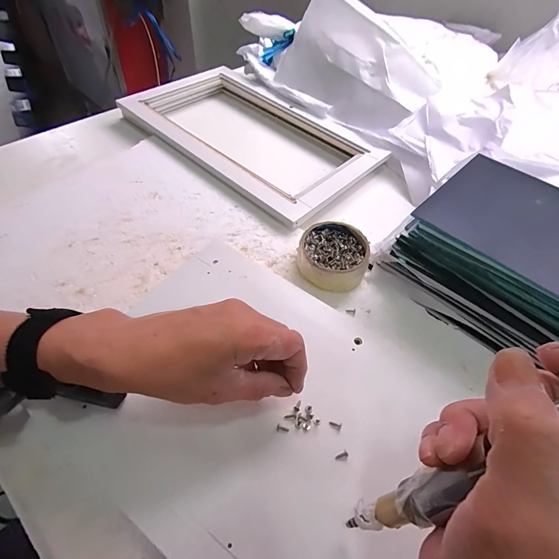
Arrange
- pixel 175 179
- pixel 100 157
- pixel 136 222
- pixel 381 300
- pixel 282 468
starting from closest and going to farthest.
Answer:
1. pixel 282 468
2. pixel 381 300
3. pixel 136 222
4. pixel 175 179
5. pixel 100 157

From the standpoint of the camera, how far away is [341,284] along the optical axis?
15.89 inches

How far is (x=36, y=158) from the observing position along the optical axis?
57.0cm

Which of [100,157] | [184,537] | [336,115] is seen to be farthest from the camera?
[336,115]

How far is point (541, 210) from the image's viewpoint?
451 millimetres

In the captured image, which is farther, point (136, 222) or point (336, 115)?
point (336, 115)

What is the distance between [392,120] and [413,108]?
0.188 ft

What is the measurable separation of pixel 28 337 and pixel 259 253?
26.5 cm

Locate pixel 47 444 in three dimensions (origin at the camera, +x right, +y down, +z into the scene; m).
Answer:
(-0.194, 0.138, 0.284)

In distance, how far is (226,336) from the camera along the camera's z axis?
23.1cm

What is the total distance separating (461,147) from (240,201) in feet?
1.258

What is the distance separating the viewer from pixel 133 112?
24.61 inches

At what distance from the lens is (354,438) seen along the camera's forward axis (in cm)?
29.5

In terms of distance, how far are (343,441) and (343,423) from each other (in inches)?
0.56

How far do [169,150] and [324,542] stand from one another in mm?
559

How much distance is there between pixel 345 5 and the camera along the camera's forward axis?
0.620 metres

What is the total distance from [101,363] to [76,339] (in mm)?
26

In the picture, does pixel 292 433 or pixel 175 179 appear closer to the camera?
pixel 292 433

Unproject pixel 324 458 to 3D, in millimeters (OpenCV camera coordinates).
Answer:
(38, 151, 285)

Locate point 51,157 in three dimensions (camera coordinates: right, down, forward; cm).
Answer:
(-38.3, -20.5, 56.9)

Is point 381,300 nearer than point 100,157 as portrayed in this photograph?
Yes

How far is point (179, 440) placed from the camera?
286mm

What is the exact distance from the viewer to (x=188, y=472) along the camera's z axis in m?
0.273
